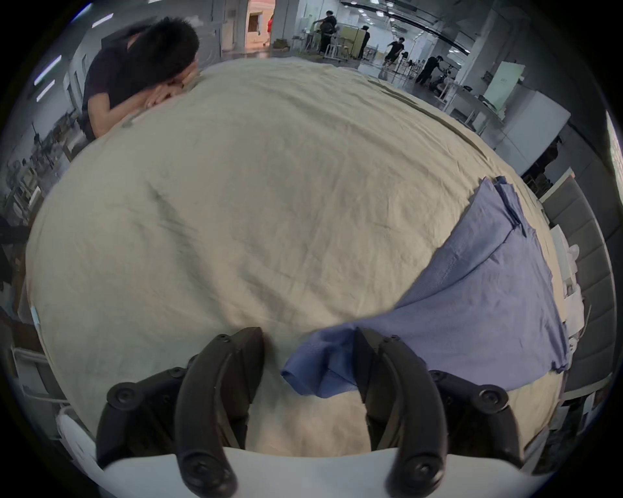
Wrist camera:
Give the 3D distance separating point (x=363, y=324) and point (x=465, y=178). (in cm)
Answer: Just about 31.1 cm.
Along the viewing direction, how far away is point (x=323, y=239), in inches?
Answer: Roughly 5.3 in from the viewpoint.
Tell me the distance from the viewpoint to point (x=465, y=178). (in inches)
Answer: Point (x=465, y=178) sits about 9.0 in away.
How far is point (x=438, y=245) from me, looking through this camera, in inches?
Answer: Roughly 5.9 in.
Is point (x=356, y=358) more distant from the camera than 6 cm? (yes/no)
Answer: yes
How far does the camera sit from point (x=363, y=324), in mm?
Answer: Roughly 110 mm from the viewpoint.
